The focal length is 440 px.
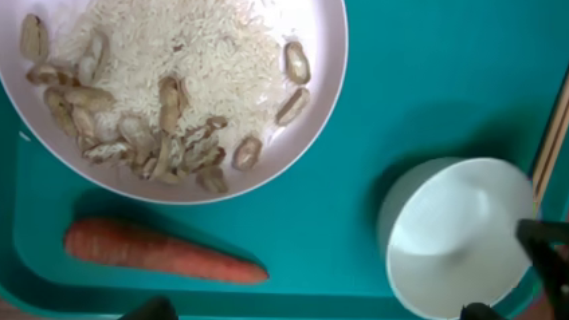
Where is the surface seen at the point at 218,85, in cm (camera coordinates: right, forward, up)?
(-3.8, 26.0, 4.4)

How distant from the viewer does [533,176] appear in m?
0.34

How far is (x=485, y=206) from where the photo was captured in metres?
0.31

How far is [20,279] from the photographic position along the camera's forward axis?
271 mm

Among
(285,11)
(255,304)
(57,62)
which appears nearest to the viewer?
(57,62)

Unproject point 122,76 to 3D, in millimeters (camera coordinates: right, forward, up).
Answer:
(-89, 248, 46)

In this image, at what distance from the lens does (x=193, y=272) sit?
0.918 ft

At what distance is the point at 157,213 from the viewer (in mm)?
284

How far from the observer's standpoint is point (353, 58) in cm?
28.6

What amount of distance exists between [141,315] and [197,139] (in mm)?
187

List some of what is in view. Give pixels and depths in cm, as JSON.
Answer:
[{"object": "carrot", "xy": [164, 252], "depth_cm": 27.0}]

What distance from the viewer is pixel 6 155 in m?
0.25

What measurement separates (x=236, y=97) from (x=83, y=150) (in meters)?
0.09

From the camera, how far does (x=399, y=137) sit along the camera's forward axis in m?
0.31

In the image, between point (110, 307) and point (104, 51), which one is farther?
point (110, 307)

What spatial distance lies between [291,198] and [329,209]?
3.0cm

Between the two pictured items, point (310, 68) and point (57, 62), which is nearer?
point (57, 62)

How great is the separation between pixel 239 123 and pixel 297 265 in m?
0.12
